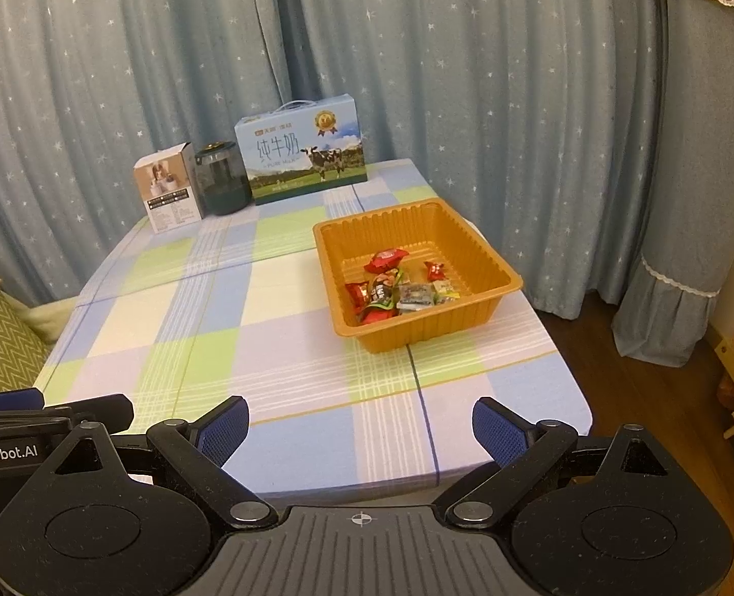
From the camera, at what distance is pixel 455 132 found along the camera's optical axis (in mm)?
1020

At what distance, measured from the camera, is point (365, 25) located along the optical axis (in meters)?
0.82

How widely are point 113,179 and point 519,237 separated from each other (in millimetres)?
1414

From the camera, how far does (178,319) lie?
554mm

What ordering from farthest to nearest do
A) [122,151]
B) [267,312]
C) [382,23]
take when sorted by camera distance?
[122,151] > [382,23] > [267,312]

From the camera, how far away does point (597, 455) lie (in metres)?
0.07

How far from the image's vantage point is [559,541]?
44 mm

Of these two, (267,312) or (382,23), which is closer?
(267,312)

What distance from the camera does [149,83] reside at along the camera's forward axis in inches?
32.02

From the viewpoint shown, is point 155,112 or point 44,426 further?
point 155,112

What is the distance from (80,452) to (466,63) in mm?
1125

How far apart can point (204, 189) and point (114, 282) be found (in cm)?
30.0

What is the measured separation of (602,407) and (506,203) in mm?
801

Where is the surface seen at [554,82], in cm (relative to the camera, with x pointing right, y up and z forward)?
(58.5, 67.6, 95.1)

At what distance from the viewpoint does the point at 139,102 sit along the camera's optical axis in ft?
2.72

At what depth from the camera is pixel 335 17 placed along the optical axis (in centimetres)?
79.2

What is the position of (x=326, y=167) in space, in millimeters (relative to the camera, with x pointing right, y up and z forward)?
(-92, 300, 843)

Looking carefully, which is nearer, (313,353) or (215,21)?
(313,353)

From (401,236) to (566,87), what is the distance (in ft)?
2.87

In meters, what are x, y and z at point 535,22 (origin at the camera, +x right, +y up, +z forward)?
(0.507, 0.830, 0.839)

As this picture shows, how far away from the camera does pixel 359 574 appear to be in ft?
0.14

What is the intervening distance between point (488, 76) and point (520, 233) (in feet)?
1.96

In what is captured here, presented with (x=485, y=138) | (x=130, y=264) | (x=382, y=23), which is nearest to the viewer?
(x=130, y=264)
